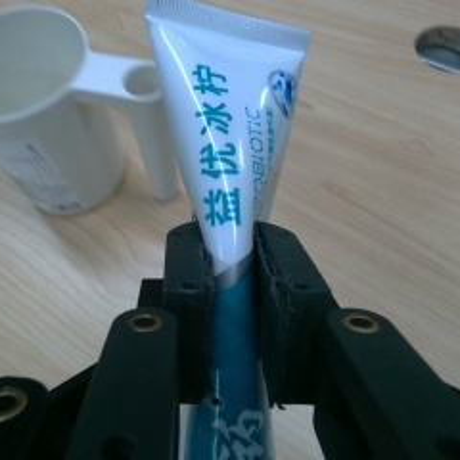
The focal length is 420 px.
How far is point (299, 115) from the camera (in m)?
0.292
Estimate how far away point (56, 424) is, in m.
0.061
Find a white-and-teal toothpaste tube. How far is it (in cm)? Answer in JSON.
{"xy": [215, 73], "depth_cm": 9.3}
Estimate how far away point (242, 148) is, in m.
0.092
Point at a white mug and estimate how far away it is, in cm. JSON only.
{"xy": [29, 91], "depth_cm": 24.7}
